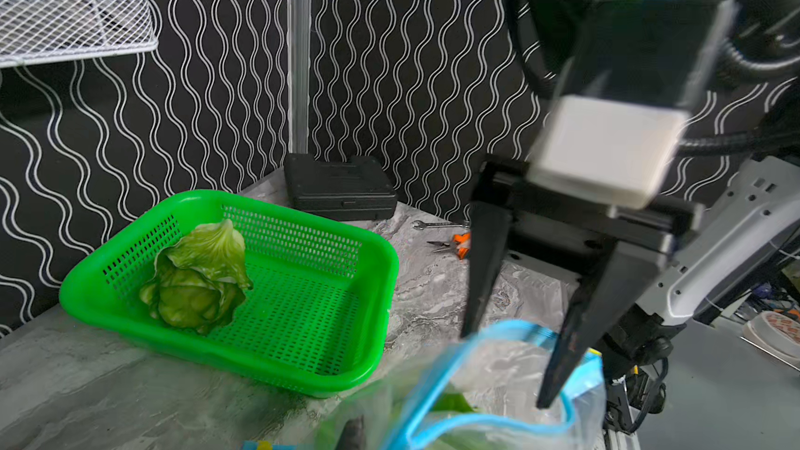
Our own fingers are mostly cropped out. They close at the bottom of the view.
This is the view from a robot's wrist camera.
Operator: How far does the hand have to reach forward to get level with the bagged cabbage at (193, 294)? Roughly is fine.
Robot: I'd say 27 centimeters.
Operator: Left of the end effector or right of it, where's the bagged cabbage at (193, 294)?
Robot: Left, no doubt.
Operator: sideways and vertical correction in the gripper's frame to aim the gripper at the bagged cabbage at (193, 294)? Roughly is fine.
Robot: It's 23 centimeters left and 12 centimeters down.
